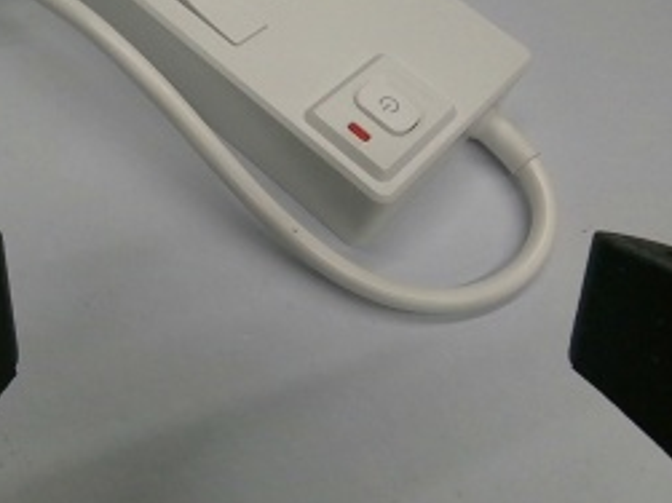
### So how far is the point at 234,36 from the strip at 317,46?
2.5 cm

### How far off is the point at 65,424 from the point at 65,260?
4.3 cm

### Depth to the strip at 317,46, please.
17.2 cm

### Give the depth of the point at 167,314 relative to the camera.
14.8 cm

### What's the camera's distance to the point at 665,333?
8.2 cm

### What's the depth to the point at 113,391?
13.5 cm

